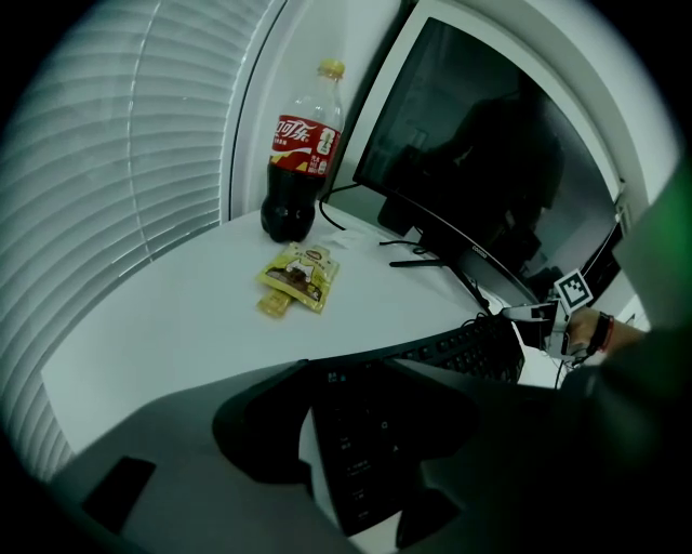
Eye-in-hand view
[request] Do you see a cola bottle anywhere?
[reply] Yes.
